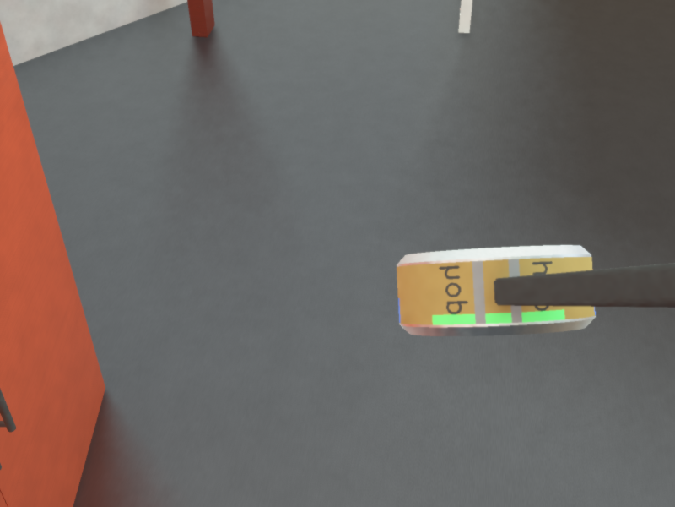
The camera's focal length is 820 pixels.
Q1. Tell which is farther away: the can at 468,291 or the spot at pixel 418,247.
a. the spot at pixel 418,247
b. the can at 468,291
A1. a.

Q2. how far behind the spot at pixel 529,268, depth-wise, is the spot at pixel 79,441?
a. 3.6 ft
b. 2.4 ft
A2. a.

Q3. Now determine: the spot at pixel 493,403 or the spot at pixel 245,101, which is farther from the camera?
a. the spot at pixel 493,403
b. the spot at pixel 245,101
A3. b.

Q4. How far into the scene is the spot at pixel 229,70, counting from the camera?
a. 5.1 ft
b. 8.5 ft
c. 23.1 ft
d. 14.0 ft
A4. b.

